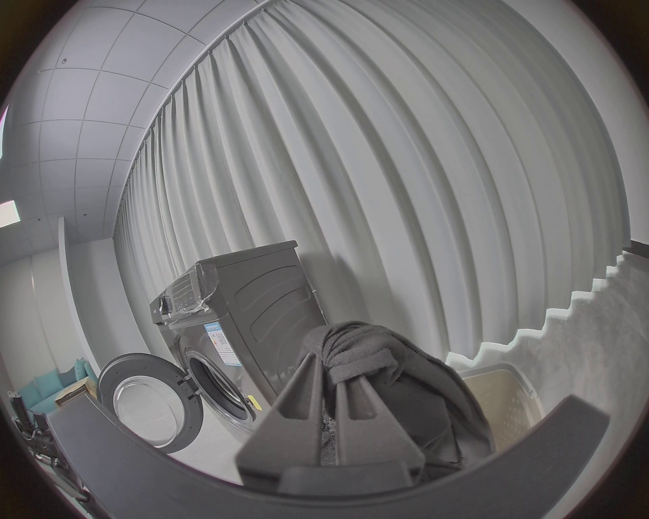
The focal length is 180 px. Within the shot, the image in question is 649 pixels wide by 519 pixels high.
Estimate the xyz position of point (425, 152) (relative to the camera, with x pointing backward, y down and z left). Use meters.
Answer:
(-0.548, -0.403, -0.376)

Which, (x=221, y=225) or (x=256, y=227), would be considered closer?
(x=256, y=227)

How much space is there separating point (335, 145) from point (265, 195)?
1.444ft

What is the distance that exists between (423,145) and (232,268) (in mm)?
761

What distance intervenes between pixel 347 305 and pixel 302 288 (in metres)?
0.343

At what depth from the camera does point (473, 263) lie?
1.915ft

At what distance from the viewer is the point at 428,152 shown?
54.6 centimetres

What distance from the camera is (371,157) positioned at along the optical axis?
620 mm

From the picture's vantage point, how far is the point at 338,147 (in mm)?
712

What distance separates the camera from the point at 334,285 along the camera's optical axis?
0.850 metres

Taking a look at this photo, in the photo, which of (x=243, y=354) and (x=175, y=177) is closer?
(x=243, y=354)

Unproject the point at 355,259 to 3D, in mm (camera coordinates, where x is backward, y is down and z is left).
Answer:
(-735, 3, -127)

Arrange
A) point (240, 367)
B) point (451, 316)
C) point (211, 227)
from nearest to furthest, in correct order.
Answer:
point (240, 367) < point (451, 316) < point (211, 227)

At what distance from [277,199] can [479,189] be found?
0.867 metres

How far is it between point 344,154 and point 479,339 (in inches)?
41.11

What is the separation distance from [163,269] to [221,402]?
1.530 metres

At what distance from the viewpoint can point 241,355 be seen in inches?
12.72

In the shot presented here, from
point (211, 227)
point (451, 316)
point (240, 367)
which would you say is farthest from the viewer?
point (211, 227)

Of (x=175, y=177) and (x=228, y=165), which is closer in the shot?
(x=228, y=165)

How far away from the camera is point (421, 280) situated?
65.4cm

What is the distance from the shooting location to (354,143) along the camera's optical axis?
64.8cm

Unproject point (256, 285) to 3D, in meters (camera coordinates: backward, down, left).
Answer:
(-0.433, 0.067, 0.179)

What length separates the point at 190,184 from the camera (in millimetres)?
1059
